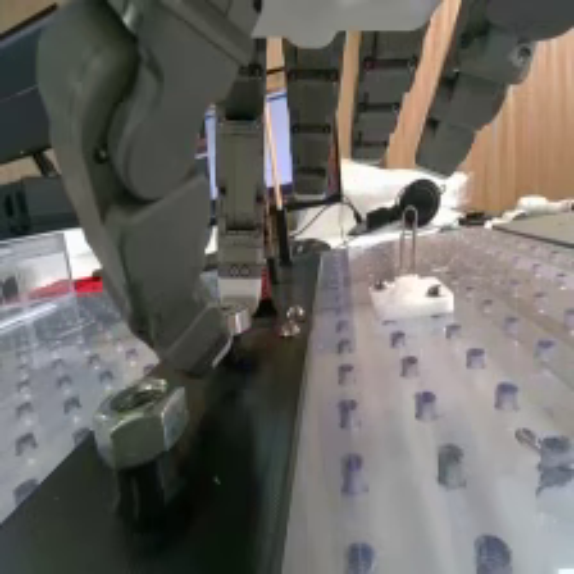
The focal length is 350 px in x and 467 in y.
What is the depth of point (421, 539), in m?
0.07
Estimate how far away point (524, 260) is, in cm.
23.4
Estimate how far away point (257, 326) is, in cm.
17.8
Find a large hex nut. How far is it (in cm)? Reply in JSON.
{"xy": [142, 421], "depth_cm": 7.6}
